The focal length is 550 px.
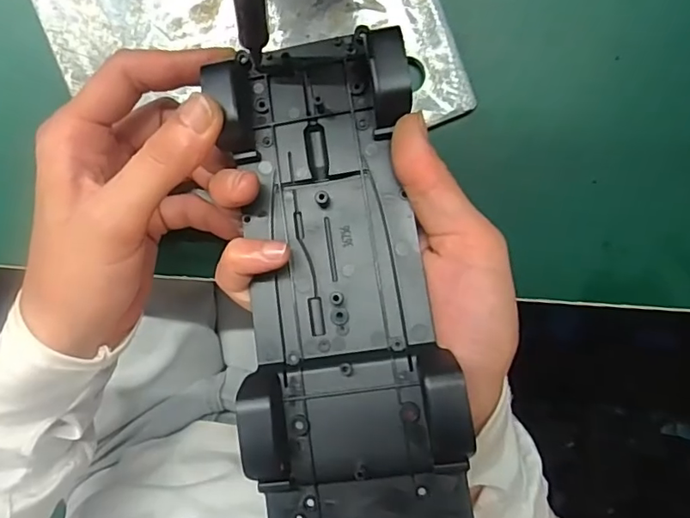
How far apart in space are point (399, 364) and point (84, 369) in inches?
5.17

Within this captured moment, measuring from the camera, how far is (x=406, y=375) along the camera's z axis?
202 millimetres

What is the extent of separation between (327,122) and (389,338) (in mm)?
89

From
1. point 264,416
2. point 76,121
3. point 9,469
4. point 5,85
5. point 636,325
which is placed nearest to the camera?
point 264,416

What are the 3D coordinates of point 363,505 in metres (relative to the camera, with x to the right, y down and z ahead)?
(0.006, 0.087, 0.199)

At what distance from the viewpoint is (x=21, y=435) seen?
240 mm

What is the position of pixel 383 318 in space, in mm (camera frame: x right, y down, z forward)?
(14, 22, 210)

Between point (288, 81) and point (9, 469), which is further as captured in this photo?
point (9, 469)

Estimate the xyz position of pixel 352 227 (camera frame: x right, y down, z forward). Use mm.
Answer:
(3, -13, 215)

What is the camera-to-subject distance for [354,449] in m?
0.202

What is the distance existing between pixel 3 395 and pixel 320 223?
0.151 meters

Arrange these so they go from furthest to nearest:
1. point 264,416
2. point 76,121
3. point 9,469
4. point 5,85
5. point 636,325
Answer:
point 636,325, point 5,85, point 9,469, point 76,121, point 264,416

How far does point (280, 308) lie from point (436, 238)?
0.217ft

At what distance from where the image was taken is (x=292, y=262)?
21.4cm

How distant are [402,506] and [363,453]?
0.022 meters

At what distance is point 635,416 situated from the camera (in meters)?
1.059

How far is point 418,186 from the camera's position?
0.206 meters

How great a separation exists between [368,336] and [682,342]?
106.2cm

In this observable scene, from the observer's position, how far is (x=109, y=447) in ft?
1.383

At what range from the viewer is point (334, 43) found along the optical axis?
224mm

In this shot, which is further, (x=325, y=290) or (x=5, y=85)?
(x=5, y=85)

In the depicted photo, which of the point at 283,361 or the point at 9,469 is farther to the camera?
the point at 9,469

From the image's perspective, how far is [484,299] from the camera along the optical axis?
200 mm
